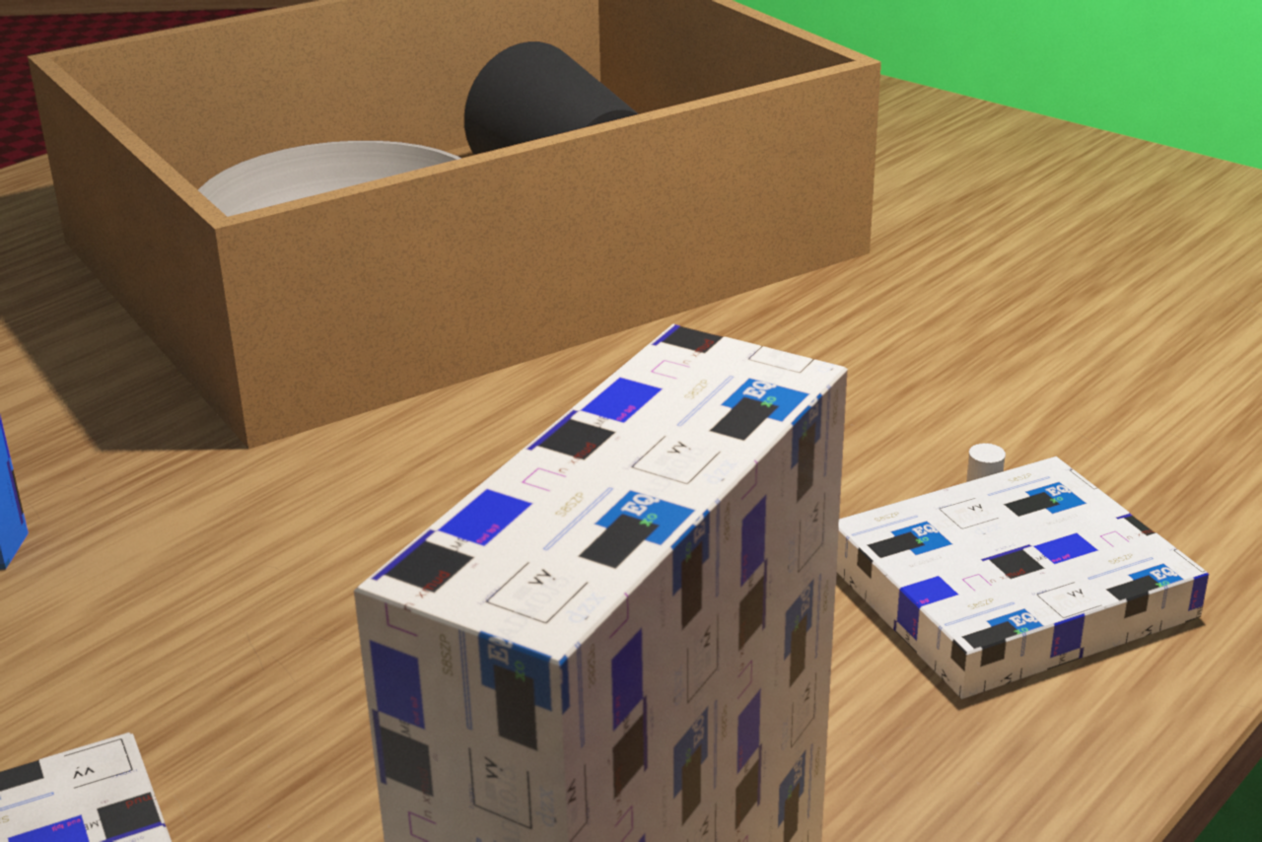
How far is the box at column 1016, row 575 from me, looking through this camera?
The camera is 71.6 cm from the box at column 1016, row 575.
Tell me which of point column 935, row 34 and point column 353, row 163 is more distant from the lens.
Point column 935, row 34 sits farther back.
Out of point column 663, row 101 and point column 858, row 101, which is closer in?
The nearer one is point column 858, row 101.
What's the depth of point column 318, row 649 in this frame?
It's 71.9 cm away.
